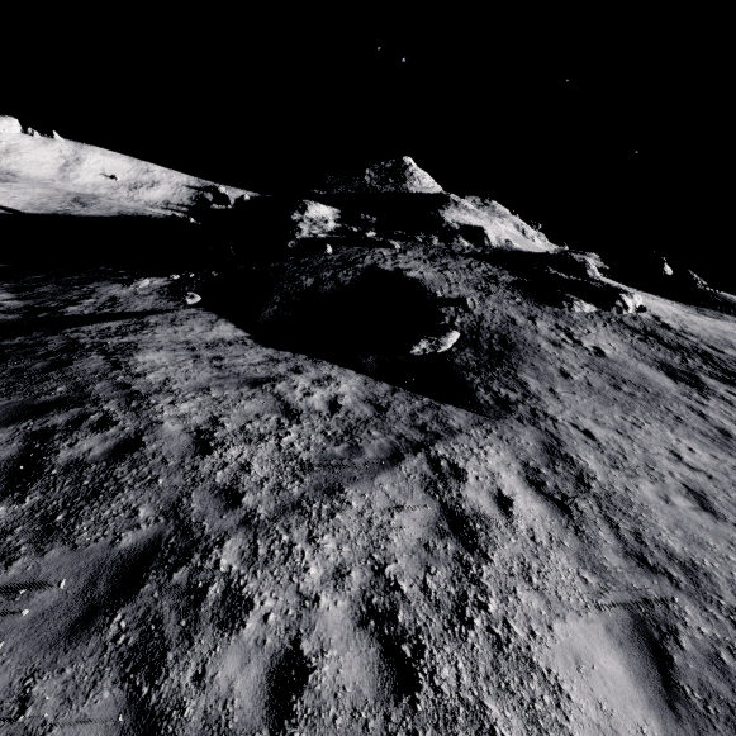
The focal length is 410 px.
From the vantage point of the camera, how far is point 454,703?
3.56 meters

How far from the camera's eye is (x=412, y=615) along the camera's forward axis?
14.0 feet

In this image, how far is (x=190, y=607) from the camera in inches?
154

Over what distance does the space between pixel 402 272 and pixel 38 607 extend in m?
21.2

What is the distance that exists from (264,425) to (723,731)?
6974 millimetres

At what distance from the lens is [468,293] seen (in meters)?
20.8

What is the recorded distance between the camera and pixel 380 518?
17.9 ft

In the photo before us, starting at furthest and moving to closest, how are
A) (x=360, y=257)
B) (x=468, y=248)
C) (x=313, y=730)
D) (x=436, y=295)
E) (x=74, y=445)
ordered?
(x=468, y=248), (x=360, y=257), (x=436, y=295), (x=74, y=445), (x=313, y=730)

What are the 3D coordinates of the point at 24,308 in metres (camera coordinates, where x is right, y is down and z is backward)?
(-12.11, -2.09, -14.61)

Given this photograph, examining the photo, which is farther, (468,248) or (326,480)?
(468,248)

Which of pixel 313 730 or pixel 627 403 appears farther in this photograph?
pixel 627 403

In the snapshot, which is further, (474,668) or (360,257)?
(360,257)

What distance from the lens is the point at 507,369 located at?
507 inches

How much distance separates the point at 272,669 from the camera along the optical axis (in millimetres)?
3541

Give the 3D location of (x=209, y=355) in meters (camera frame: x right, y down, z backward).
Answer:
(-4.36, -0.34, -11.28)

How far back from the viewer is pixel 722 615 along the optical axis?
502cm

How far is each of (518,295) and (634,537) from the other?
1790 cm

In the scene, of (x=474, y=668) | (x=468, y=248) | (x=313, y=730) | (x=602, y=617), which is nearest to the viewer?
(x=313, y=730)

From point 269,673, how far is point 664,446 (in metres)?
9.72

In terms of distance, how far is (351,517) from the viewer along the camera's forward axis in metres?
5.34

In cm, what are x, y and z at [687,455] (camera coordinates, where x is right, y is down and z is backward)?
(726, 199, -903)

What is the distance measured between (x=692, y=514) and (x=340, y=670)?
666 cm

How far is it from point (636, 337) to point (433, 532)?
18406mm
